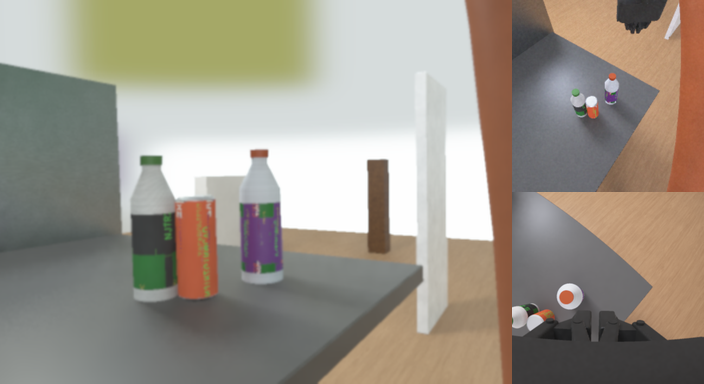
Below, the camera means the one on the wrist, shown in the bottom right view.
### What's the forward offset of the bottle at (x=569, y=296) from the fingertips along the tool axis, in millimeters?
Close to 216mm.

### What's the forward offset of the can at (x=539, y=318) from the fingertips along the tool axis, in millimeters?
Close to 258mm.

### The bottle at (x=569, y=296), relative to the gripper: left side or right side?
Confirmed: left.

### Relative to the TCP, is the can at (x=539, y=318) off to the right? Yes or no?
no

